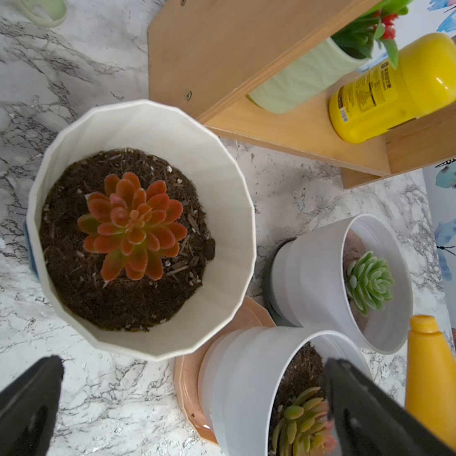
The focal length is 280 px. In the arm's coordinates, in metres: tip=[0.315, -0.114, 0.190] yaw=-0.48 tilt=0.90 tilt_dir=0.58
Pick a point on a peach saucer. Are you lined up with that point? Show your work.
Peach saucer: at (186, 387)
Going straight down, the gripper lands at: (136, 349)
Gap right in the picture: about 0.100 m
Gap up in the picture: about -0.055 m
Picture right, in the arm's axes = (cos(yaw), sin(yaw)) = (cos(-0.48), sin(-0.48)) = (0.887, -0.462)
Picture up, in the arm's axes = (-sin(yaw), cos(yaw)) = (0.462, 0.887)
Move = gap right * picture right + gap up * picture up = 0.100 * (0.887, -0.462) + (-0.055) * (0.462, 0.887) = (0.063, -0.095) m
New position = tip + move = (0.315, -0.114) + (0.063, -0.095) = (0.378, -0.209) m
Length of the move = sqrt(0.063^2 + (-0.095)^2) = 0.114 m
Lined up (within 0.02 m)? 0.114 >= 0.02, so no
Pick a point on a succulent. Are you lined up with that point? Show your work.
Succulent: at (134, 228)
Going straight down, the gripper lands at: (136, 349)
Gap right in the picture: about 0.001 m
Gap up in the picture: about 0.061 m
Picture right, in the arm's axes = (cos(yaw), sin(yaw)) = (cos(-0.48), sin(-0.48)) = (0.887, -0.462)
Picture up, in the arm's axes = (-sin(yaw), cos(yaw)) = (0.462, 0.887)
Move = gap right * picture right + gap up * picture up = 0.001 * (0.887, -0.462) + 0.061 * (0.462, 0.887) = (0.029, 0.054) m
New position = tip + move = (0.315, -0.114) + (0.029, 0.054) = (0.344, -0.060) m
Length of the move = sqrt(0.029^2 + 0.054^2) = 0.061 m
Lined up (within 0.02 m)? 0.061 >= 0.02, so no
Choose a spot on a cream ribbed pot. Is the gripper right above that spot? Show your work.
Cream ribbed pot: at (226, 202)
Going straight down, the gripper lands at: (136, 349)
Gap right in the picture: about 0.074 m
Gap up in the picture: about 0.089 m
Picture right, in the arm's axes = (cos(yaw), sin(yaw)) = (cos(-0.48), sin(-0.48)) = (0.887, -0.462)
Picture up, in the arm's axes = (-sin(yaw), cos(yaw)) = (0.462, 0.887)
Move = gap right * picture right + gap up * picture up = 0.074 * (0.887, -0.462) + 0.089 * (0.462, 0.887) = (0.107, 0.045) m
New position = tip + move = (0.315, -0.114) + (0.107, 0.045) = (0.422, -0.069) m
Length of the move = sqrt(0.107^2 + 0.045^2) = 0.116 m
Lined up (within 0.02 m)? 0.116 >= 0.02, so no
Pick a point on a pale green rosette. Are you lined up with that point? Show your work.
Pale green rosette: at (367, 280)
Going straight down, the gripper lands at: (136, 349)
Gap right in the picture: about 0.245 m
Gap up in the picture: about 0.040 m
Picture right, in the arm's axes = (cos(yaw), sin(yaw)) = (cos(-0.48), sin(-0.48)) = (0.887, -0.462)
Picture up, in the arm's axes = (-sin(yaw), cos(yaw)) = (0.462, 0.887)
Move = gap right * picture right + gap up * picture up = 0.245 * (0.887, -0.462) + 0.040 * (0.462, 0.887) = (0.236, -0.078) m
New position = tip + move = (0.315, -0.114) + (0.236, -0.078) = (0.551, -0.192) m
Length of the move = sqrt(0.236^2 + (-0.078)^2) = 0.249 m
Lined up (within 0.02 m)? 0.249 >= 0.02, so no
